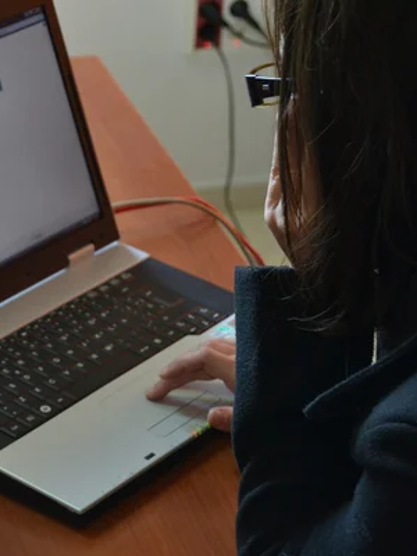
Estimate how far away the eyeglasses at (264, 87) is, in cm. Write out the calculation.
Endpoints: (267, 62), (266, 106)
Physical size ~ 3.3 cm
Size in pixels = sqrt((267 - 266)**2 + (106 - 62)**2) = 44 px
Focal length ~ 2020 px
Depth = focal length * physical size / size in pixels = 2020 * 3.3 / 44 = 151.5 cm
